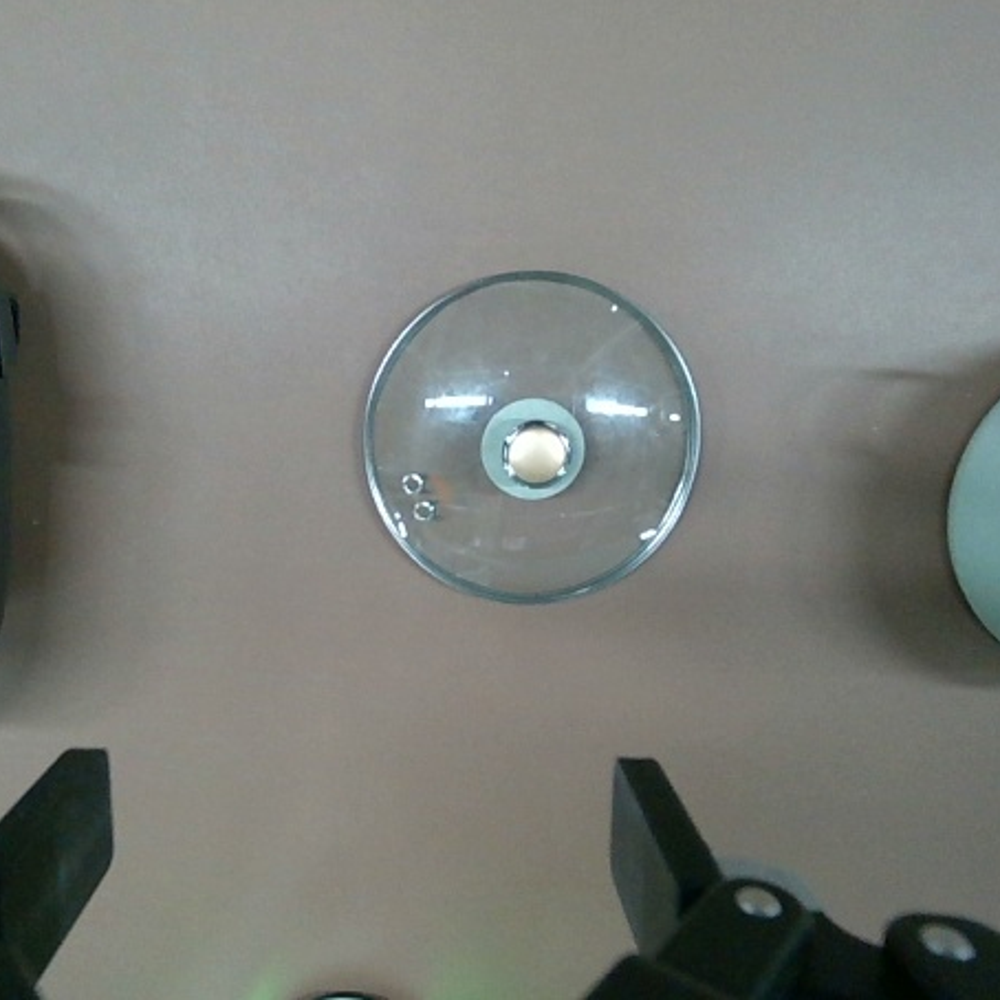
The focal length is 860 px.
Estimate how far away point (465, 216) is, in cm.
59.8
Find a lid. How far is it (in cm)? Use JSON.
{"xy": [534, 406], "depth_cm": 58.6}
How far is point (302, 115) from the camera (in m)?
0.59
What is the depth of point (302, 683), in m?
0.66
